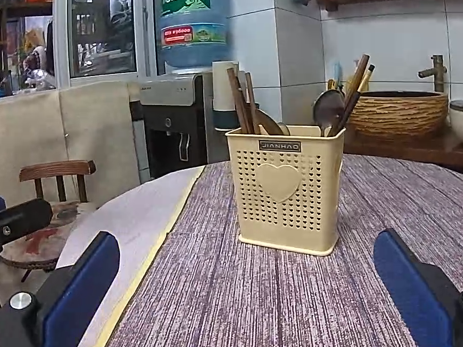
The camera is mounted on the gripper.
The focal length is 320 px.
Which way, left or right, should the cream perforated utensil holder located at column 286, row 190 be dragged across the image to reach the wicker basin located at column 397, row 114?
Right.

Is the cream perforated utensil holder located at column 286, row 190 too wide to grasp if the fingers open to 68 mm? Answer yes or no.
Yes.

When the wicker basin located at column 397, row 114 is moved over to the cream perforated utensil holder located at column 286, row 190, does it end up farther from the camera or closer to it?
Closer.

On screen, is the wicker basin located at column 397, row 114 positioned down or up compared with the cream perforated utensil holder located at column 286, row 190?
Up.

